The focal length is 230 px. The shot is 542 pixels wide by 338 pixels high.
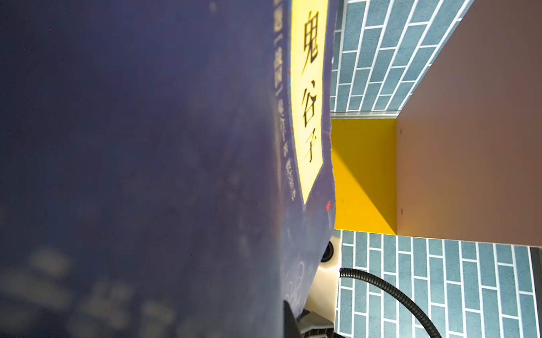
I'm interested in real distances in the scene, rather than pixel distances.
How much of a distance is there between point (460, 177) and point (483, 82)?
0.257 ft

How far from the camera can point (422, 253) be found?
0.683 metres

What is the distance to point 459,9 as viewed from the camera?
433 mm

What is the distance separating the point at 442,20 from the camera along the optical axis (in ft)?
1.499

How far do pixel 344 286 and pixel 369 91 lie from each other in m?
0.565

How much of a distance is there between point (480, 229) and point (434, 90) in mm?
169

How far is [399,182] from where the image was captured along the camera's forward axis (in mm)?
389

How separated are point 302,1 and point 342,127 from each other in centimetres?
40.3

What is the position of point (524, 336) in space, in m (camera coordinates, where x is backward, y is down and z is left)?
(-0.590, 0.407, -0.662)

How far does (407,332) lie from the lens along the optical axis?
2.122 ft

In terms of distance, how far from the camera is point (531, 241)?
0.141m

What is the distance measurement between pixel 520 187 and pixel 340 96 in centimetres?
61.2

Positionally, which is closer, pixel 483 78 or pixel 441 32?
pixel 483 78

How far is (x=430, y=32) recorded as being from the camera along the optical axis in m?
0.485

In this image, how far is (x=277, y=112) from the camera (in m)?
0.083

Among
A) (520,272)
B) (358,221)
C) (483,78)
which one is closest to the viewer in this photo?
(483,78)

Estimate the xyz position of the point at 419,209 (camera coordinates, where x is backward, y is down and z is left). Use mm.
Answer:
(-304, 51, -197)

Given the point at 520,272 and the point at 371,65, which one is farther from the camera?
the point at 520,272

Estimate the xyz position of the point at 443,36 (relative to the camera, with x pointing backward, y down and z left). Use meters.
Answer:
(-0.492, -0.255, -0.356)

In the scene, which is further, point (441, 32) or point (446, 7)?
point (441, 32)

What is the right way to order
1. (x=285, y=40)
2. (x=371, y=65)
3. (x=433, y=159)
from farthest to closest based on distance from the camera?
1. (x=371, y=65)
2. (x=433, y=159)
3. (x=285, y=40)

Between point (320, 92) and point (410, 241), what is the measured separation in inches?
30.31

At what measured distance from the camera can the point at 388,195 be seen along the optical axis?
15.82 inches
